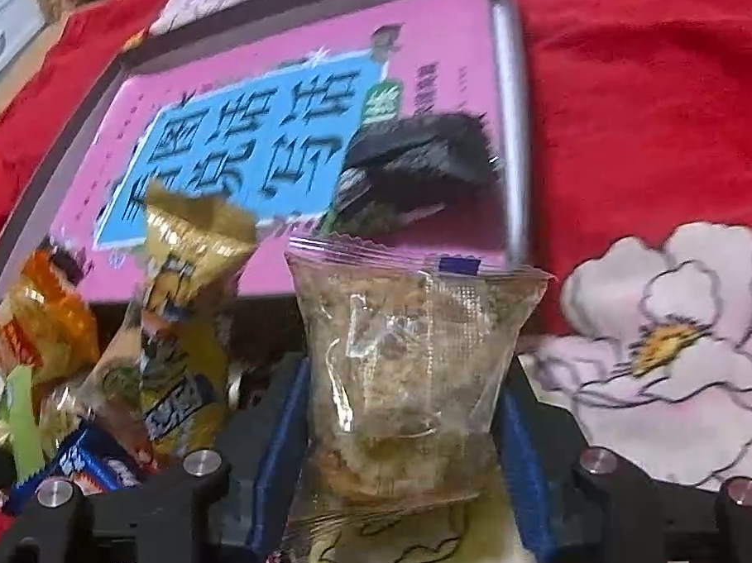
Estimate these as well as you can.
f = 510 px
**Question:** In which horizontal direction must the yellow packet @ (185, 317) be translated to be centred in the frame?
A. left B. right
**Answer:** B.

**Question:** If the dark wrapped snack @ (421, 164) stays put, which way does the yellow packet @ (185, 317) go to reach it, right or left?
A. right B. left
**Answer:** A.

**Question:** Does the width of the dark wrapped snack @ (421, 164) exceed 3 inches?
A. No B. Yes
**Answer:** A.

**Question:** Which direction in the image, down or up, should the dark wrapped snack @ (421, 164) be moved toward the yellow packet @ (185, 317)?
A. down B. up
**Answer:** A.

